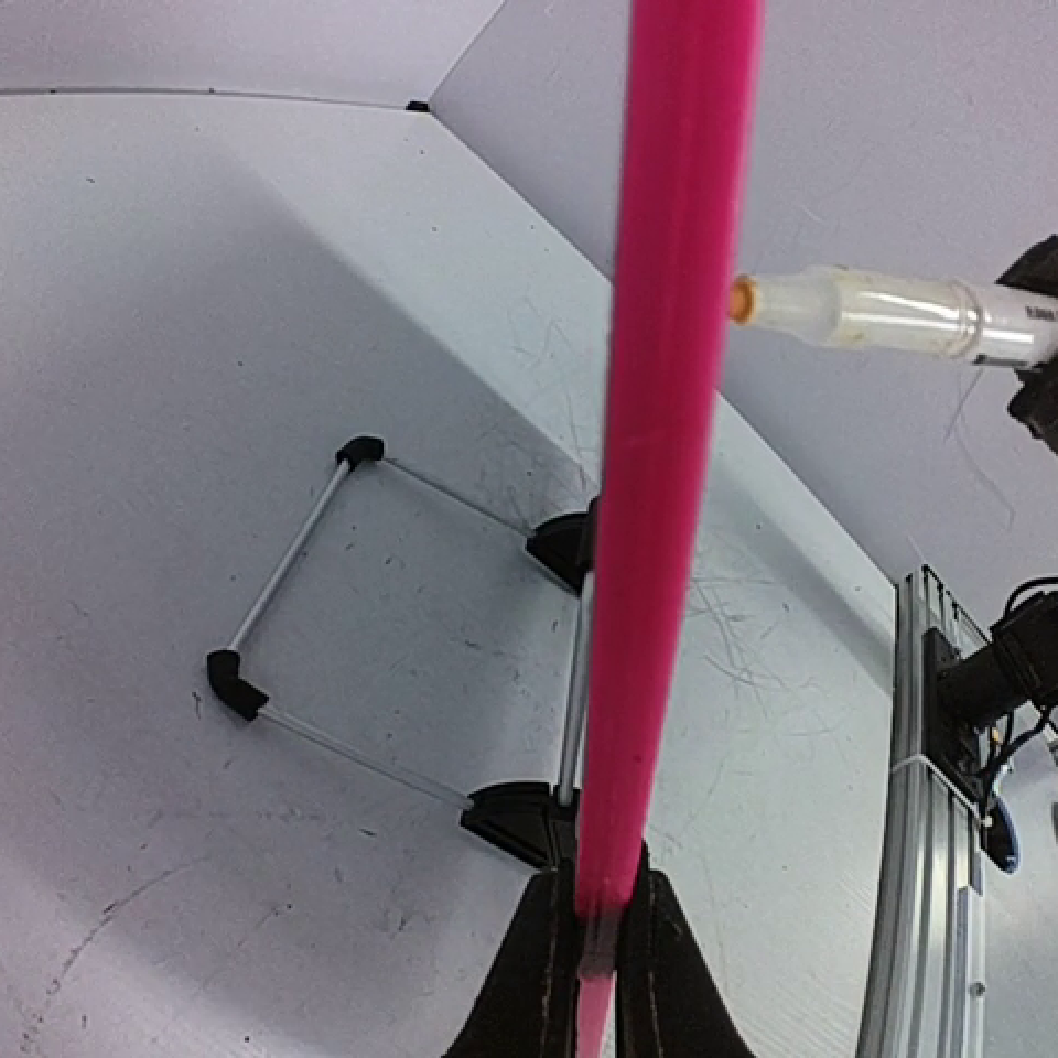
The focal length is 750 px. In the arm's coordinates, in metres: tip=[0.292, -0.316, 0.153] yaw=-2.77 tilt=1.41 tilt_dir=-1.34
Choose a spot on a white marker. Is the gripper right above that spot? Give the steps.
White marker: at (827, 307)
Spot straight below the gripper: (277, 1026)
Gap right in the picture: about -0.029 m, ignoring height (the point only appears right of the landing spot because of the viewpoint)
Gap up in the picture: about 0.023 m
Picture right, in the arm's axes = (cos(yaw), sin(yaw)) = (cos(-2.77), sin(-2.77)) = (-0.932, -0.363)
Picture up, in the arm's axes = (-sin(yaw), cos(yaw)) = (0.363, -0.932)
Move = gap right * picture right + gap up * picture up = -0.029 * (-0.932, -0.363) + 0.023 * (0.363, -0.932) = (0.035, -0.011) m
New position = tip + move = (0.292, -0.316) + (0.035, -0.011) = (0.327, -0.327) m
Distance to move = sqrt(0.035^2 + (-0.011)^2) = 0.037 m
Lined up (within 0.02 m)? 0.037 >= 0.02, so no
